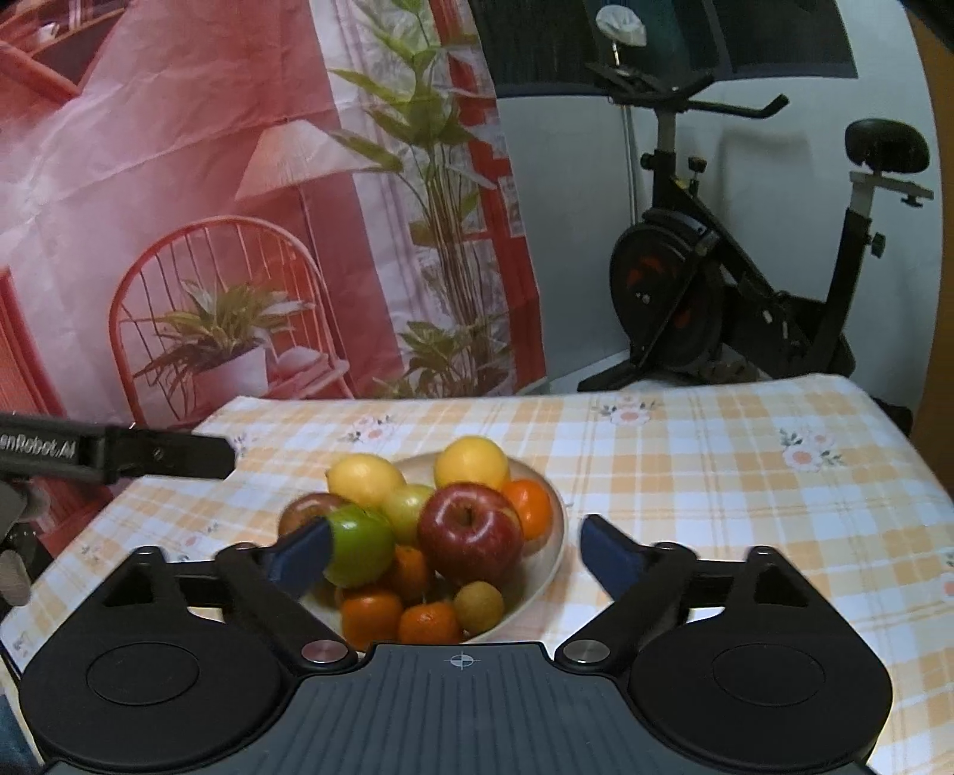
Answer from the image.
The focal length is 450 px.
Width-wise, the red apple @ (468, 528) comes in at 60 millimetres.
In camera coordinates, the beige plate has a depth of 265 millimetres.
Relative to the camera, the lemon @ (471, 458) sits at a depth of 305 millimetres.
